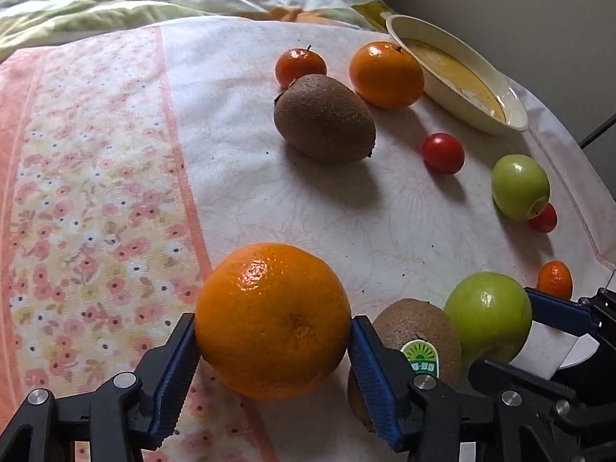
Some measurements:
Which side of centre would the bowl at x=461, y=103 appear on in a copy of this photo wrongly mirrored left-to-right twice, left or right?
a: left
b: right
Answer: b
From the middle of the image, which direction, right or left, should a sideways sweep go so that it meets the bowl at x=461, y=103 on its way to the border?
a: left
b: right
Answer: b
